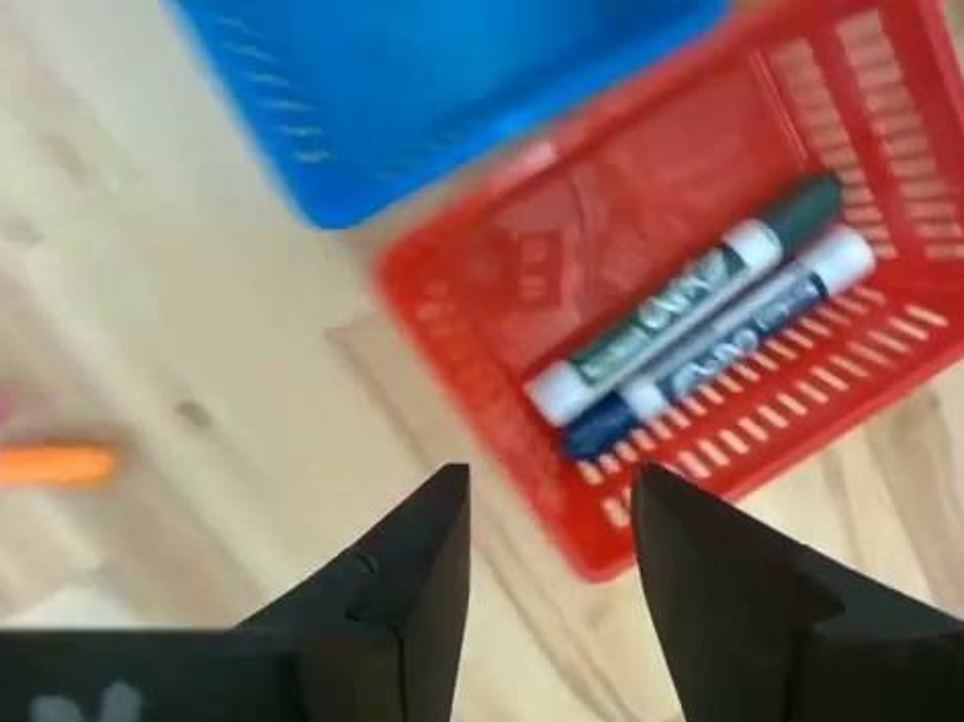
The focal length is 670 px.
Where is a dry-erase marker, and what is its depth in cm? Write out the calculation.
Pixel: (741, 258)
Opposite edges: (538, 409), (838, 185)
Span in pixels = √((838 − 538)² + (409 − 185)²) = 374 px
Real span ≈ 12.0 cm
Depth = focal length × real span ÷ span in pixels = 670 × 12.0 ÷ 374 = 21.5 cm
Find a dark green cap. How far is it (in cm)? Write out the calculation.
Pixel: (797, 217)
Opposite edges: (776, 234), (839, 184)
Span in pixels = √((839 − 776)² + (234 − 184)²) = 80 px
Real span ≈ 2.6 cm
Depth = focal length × real span ÷ span in pixels = 670 × 2.6 ÷ 80 = 21.8 cm
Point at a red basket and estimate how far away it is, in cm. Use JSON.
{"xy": [819, 88], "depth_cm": 19.9}
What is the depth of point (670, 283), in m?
0.216
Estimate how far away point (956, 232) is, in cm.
19.0
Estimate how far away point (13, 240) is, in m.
0.202
